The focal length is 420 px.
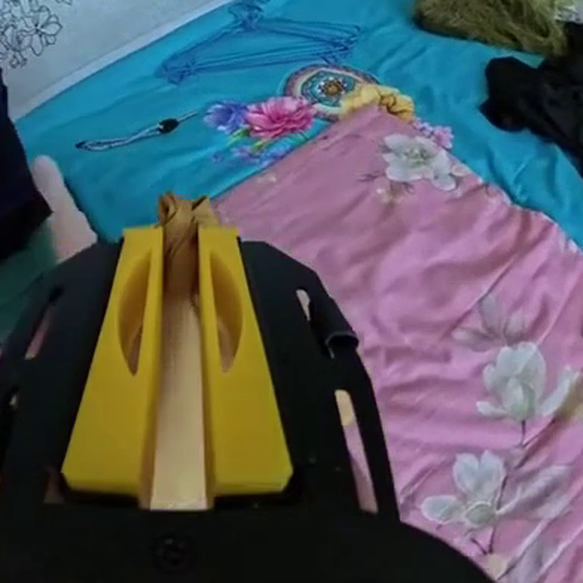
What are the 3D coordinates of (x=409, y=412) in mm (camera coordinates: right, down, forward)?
(151, 151, 520)

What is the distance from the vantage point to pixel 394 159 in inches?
27.42

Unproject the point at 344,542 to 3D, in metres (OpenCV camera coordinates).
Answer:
(0.009, 0.035, 0.055)

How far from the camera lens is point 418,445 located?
503 mm

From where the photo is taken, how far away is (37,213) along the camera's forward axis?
0.47 m

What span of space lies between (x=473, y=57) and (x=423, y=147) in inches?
14.14

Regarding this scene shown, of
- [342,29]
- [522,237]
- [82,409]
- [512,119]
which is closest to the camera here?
[82,409]

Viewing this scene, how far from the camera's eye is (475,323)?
1.828 ft

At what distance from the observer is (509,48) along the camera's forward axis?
0.84m

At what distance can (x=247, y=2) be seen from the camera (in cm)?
97.4

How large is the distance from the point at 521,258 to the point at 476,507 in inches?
13.55

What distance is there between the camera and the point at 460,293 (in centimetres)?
57.7

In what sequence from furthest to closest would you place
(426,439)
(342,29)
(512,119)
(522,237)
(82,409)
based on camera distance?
(342,29) → (512,119) → (522,237) → (426,439) → (82,409)

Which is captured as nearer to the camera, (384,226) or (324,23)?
(384,226)

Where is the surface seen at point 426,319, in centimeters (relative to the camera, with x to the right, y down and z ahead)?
(18.3, 3.9, 56.6)

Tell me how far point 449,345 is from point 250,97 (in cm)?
62.6

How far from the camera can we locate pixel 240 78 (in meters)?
0.86

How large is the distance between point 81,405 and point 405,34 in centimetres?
109.5

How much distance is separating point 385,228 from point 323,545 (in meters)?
0.61

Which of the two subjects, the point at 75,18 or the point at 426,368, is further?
the point at 75,18

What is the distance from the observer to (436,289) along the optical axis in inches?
22.95

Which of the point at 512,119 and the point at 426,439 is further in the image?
the point at 512,119

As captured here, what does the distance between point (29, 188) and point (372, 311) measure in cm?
47.7
